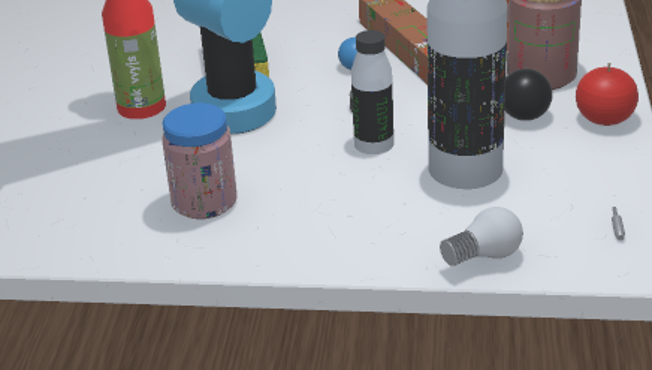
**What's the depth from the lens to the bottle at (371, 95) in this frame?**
1.24 m

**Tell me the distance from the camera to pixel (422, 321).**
2.02 m

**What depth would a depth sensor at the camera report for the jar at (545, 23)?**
1.32 m

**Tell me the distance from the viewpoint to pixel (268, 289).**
1.12 m

